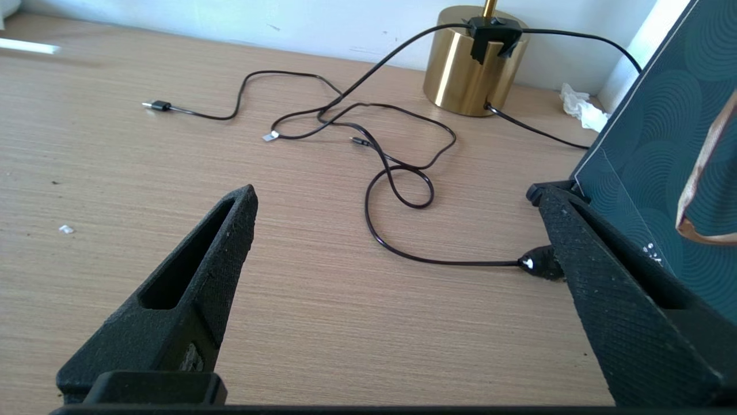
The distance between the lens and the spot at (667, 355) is 6.9 cm.
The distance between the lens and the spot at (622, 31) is 50.9 cm.
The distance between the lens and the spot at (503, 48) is 42.6 cm.
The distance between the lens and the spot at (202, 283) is 8.0 cm.
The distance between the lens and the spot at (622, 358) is 8.1 cm.
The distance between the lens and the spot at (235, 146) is 40.6 cm.
